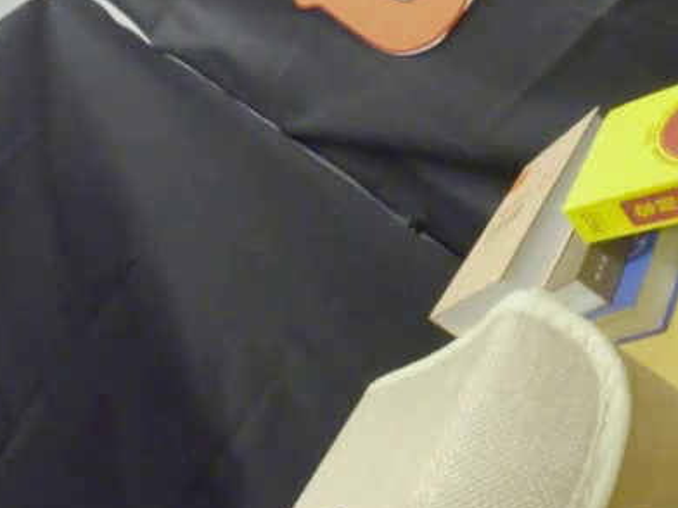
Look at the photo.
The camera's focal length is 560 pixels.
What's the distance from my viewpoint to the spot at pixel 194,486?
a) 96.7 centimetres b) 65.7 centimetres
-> a) 96.7 centimetres
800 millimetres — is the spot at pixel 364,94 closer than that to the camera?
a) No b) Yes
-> a) No
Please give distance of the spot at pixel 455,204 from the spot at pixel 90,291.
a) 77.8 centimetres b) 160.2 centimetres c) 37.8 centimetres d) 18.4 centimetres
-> a) 77.8 centimetres
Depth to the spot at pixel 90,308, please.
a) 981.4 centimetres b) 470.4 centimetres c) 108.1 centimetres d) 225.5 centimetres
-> c) 108.1 centimetres
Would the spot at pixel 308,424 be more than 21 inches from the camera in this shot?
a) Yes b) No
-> a) Yes
